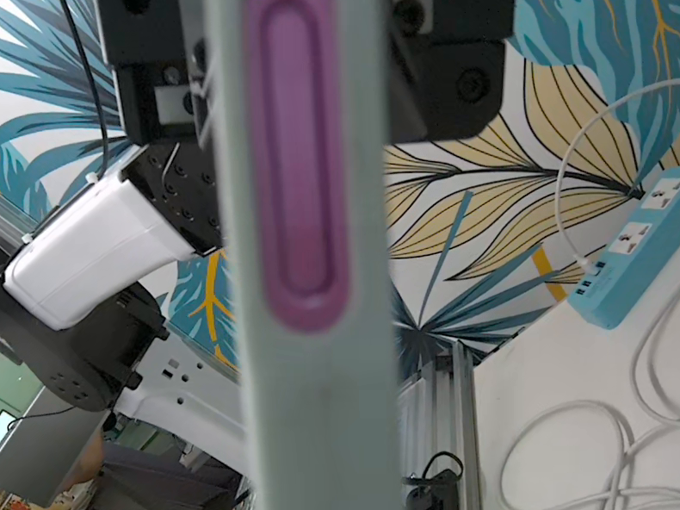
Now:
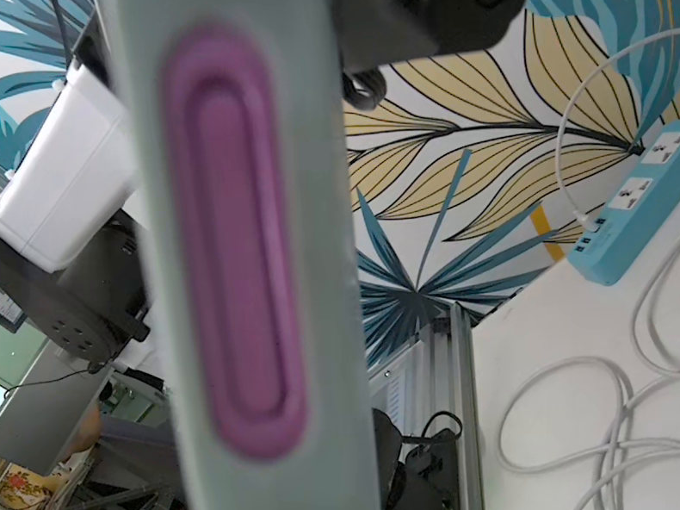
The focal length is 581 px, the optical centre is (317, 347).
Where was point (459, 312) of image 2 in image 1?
[461, 350]
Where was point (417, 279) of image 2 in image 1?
[420, 317]
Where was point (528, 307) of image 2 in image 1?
[529, 348]
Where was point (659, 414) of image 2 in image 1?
[660, 463]
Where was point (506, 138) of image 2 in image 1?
[507, 181]
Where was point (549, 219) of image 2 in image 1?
[550, 260]
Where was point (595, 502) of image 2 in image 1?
out of view
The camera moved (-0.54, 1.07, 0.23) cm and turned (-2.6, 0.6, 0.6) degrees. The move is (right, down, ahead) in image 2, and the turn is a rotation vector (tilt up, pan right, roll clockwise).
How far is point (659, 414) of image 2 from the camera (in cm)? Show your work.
Same point in image 1: (660, 463)
Lens distortion: small, but non-square pixels can throw off triangulation
Depth ≈ 44.1 cm
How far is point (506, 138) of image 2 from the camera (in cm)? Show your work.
Same point in image 1: (507, 181)
Lens distortion: small, but non-square pixels can throw off triangulation
Depth ≈ 65.1 cm
